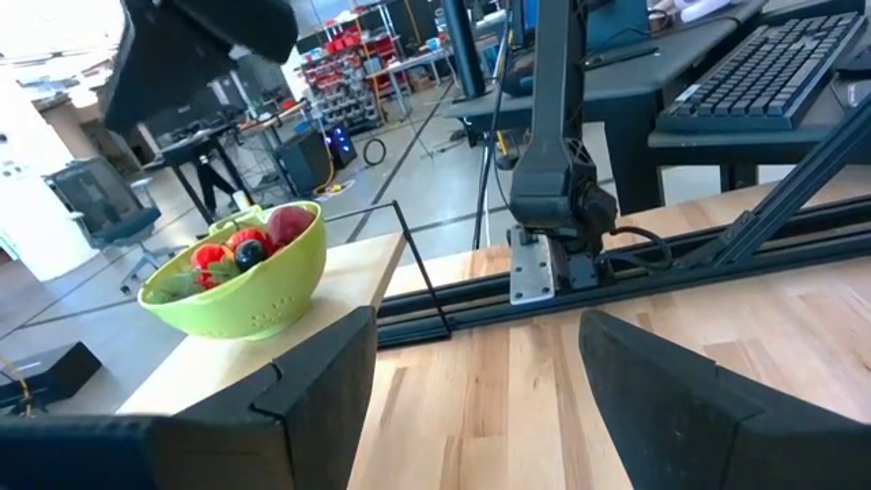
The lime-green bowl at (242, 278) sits 23.1 cm from the gripper's fingertips.
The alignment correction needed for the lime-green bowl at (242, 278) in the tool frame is 14.2 cm left and 6.3 cm down.
